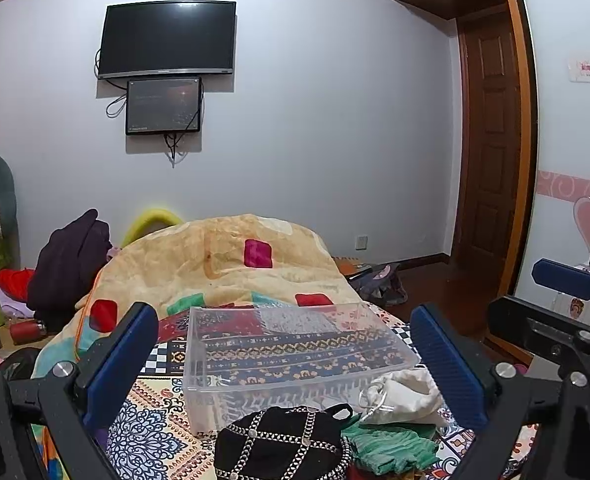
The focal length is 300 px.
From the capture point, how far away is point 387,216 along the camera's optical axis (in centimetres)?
205.7

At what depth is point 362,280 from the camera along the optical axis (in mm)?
1609

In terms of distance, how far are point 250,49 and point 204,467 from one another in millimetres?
1761

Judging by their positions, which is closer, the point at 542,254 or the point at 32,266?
the point at 542,254

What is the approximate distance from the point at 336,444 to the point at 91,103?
5.729 feet

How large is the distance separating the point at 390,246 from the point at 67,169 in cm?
215.9

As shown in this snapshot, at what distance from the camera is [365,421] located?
0.262 meters

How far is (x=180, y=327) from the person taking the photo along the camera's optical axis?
496 millimetres

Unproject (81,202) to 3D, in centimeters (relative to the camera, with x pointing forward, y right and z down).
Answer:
(135.8, -116.8, -18.6)

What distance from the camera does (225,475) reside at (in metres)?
0.199

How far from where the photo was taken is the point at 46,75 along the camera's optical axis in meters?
1.059

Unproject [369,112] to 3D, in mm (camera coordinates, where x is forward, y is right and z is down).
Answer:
(1779, 480, -806)

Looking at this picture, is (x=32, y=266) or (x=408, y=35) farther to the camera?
(x=408, y=35)

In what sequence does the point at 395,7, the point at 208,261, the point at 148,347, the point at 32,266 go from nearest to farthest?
the point at 148,347
the point at 208,261
the point at 32,266
the point at 395,7

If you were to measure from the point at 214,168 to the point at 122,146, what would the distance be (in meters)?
0.525

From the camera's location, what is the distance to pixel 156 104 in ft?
4.252

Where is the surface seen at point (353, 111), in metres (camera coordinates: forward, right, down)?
(1.745, 0.368, -0.789)

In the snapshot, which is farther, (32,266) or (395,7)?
(395,7)

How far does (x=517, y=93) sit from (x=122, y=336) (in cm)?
227.5

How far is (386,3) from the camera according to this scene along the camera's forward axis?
1594 millimetres

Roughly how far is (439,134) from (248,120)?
1.449 metres

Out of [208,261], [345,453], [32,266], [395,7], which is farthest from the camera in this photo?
[395,7]

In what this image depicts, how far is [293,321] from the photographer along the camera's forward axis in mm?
444
